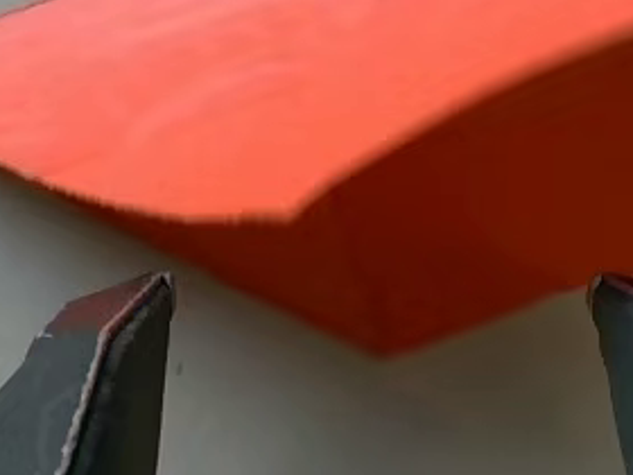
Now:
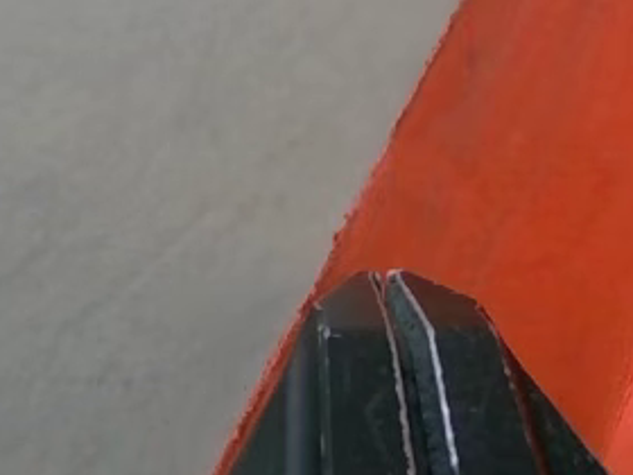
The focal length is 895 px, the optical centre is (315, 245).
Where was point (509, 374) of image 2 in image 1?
on the gripper
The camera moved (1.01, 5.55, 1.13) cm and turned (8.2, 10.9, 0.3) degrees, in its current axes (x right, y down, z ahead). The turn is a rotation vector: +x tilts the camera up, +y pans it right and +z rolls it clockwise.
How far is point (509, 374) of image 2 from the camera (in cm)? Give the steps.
Same point in image 1: it moves with the camera, so can't triangulate
Estimated depth ≈ 7.2 cm
